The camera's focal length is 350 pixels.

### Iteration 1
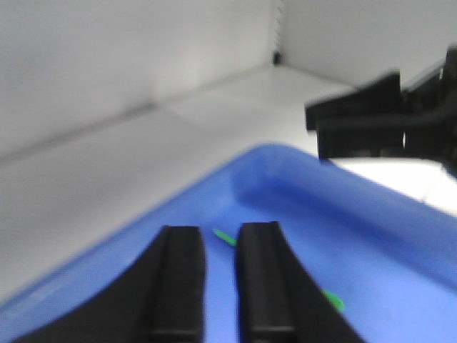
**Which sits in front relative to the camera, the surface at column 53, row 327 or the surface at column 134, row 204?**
The surface at column 53, row 327

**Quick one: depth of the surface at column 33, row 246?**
Approx. 30.3 centimetres

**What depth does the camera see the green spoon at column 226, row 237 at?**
Approx. 31.0 centimetres

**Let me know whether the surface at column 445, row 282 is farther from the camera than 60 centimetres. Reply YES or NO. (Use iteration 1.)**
NO


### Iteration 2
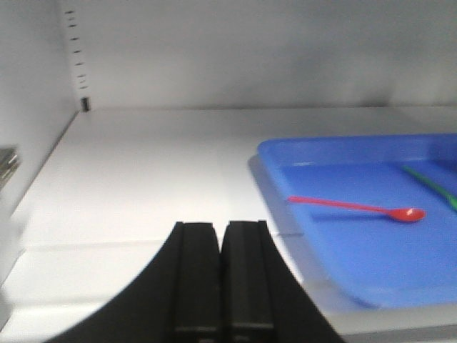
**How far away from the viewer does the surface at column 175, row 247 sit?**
Approx. 9.8 centimetres

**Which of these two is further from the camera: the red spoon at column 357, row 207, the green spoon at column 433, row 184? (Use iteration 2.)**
The green spoon

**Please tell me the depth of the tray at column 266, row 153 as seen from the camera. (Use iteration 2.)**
Approx. 40.9 centimetres

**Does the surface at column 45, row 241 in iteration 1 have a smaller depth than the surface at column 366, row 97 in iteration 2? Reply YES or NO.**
YES

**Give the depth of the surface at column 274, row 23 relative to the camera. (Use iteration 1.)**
Approx. 67.2 centimetres

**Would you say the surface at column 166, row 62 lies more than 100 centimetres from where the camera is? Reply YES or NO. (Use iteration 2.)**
NO

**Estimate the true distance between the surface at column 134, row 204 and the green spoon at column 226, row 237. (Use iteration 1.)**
Approx. 10.5 centimetres

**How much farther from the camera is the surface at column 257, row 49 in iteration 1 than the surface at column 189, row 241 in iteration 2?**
57.1 centimetres

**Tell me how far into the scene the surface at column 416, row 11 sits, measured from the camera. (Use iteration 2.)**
Approx. 61.8 centimetres

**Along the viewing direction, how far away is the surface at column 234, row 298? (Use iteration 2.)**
Approx. 7.9 centimetres

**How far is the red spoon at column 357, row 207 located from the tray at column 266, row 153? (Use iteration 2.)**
Approx. 11.5 centimetres

